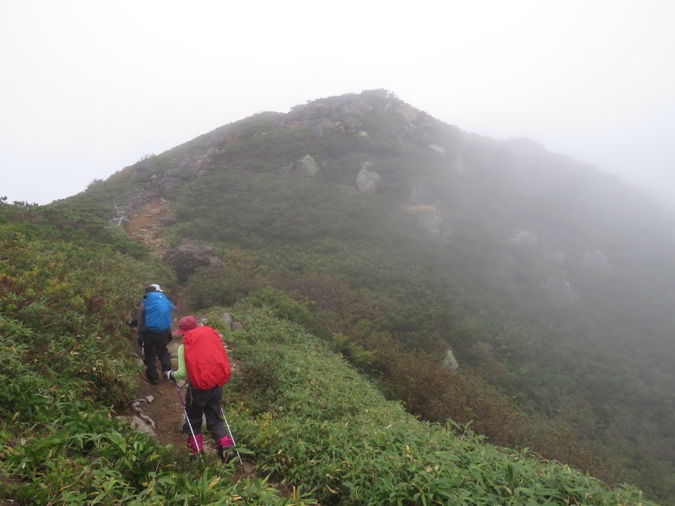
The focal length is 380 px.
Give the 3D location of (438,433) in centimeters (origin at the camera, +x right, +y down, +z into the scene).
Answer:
(139, 249, 524)

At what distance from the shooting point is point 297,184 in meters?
24.8

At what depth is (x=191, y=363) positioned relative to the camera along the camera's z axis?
4707 mm

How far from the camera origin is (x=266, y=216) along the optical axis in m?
20.8

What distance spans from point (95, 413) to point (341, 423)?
3196 mm

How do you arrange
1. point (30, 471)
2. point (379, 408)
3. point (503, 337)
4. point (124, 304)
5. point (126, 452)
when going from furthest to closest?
1. point (503, 337)
2. point (124, 304)
3. point (379, 408)
4. point (126, 452)
5. point (30, 471)

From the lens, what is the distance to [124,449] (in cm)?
362

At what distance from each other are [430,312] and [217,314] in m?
8.16

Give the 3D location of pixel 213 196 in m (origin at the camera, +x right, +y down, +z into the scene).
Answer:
(-7.21, -3.27, 22.19)

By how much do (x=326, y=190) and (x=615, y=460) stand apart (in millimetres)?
19356

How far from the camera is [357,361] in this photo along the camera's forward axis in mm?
10164

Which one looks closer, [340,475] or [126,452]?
[126,452]

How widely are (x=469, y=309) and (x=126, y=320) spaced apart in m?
13.8

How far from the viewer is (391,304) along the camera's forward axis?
1429 cm

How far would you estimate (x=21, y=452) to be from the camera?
10.5 ft

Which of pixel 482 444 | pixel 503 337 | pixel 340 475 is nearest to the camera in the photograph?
pixel 340 475

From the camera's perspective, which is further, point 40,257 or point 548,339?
point 548,339

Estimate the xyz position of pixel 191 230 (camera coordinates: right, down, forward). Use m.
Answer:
(-7.06, -1.08, 18.33)

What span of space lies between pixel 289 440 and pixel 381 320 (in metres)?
8.33

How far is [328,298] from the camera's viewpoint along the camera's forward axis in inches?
543

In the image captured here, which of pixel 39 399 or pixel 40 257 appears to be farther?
pixel 40 257

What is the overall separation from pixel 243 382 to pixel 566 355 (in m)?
13.9

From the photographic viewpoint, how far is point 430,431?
236 inches
